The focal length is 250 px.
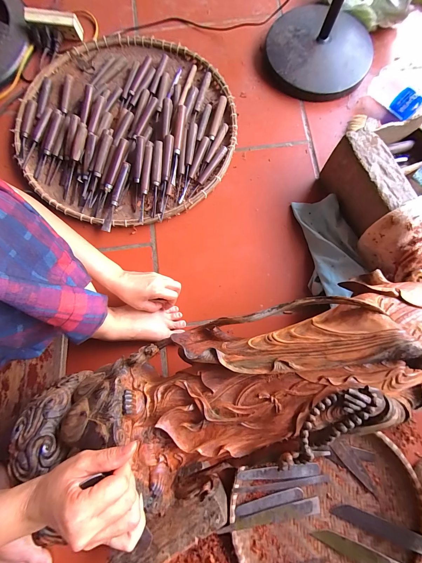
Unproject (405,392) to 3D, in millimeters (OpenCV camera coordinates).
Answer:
(255, 146, 332)

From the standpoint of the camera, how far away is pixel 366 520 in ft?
1.518

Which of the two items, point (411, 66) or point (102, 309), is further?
point (411, 66)

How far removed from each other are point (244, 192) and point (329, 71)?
0.382m

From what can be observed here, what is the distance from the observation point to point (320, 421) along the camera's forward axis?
0.318m

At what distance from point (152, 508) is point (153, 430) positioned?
85mm

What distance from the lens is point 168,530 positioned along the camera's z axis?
0.413 meters

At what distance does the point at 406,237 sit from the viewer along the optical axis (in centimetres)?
42.6

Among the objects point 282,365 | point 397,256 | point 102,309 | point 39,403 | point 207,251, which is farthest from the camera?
point 207,251

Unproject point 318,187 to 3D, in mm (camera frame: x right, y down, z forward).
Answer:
(254, -223, 602)

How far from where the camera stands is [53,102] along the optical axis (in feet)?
2.188

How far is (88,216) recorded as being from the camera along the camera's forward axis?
58.7cm

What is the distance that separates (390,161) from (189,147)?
0.424m

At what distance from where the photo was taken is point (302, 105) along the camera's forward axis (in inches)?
26.08

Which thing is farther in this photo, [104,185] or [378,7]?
[378,7]

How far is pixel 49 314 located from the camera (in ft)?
0.615

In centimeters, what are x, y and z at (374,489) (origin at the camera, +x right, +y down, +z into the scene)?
(30.7, 38.9, 47.6)

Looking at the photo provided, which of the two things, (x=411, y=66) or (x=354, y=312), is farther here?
(x=411, y=66)

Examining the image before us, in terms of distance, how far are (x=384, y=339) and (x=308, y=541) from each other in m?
0.443

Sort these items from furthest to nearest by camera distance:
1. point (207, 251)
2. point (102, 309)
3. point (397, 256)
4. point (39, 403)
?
point (207, 251)
point (397, 256)
point (39, 403)
point (102, 309)

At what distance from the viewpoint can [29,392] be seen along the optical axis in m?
0.452

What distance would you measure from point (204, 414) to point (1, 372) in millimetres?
396

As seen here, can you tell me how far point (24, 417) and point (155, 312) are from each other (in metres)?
0.258
